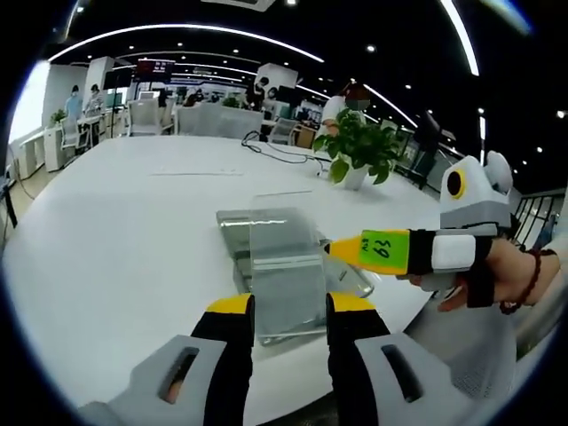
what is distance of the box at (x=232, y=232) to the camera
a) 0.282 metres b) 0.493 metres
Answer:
a
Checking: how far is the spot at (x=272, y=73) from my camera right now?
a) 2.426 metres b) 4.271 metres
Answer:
b
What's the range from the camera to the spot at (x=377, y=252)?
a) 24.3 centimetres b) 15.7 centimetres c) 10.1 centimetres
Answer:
c
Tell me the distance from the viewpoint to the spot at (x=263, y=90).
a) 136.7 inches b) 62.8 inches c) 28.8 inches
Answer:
a
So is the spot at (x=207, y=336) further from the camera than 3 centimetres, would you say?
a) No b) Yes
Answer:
b
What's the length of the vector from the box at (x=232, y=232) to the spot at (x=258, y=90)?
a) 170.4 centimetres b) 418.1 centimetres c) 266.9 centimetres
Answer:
b
